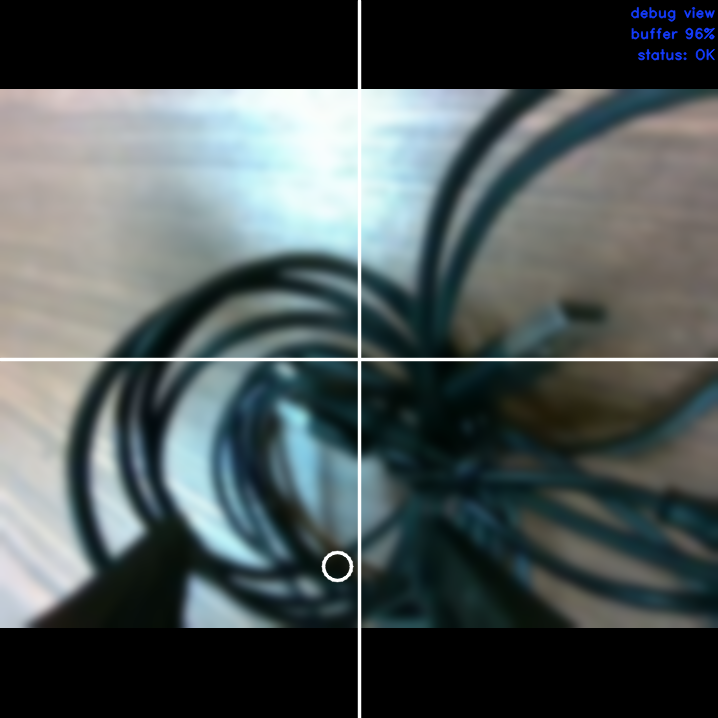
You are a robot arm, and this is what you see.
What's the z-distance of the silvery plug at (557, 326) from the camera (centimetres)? 7.9 cm
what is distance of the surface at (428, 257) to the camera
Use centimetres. 10.5 cm
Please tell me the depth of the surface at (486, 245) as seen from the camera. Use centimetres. 12.0 cm
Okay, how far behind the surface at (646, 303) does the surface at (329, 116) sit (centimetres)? 2.5 cm
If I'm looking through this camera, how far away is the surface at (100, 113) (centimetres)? 17.3 cm
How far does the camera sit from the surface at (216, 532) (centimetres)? 17.9 cm
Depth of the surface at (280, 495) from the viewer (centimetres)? 16.1 cm
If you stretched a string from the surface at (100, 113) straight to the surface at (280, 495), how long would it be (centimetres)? 15.6 cm
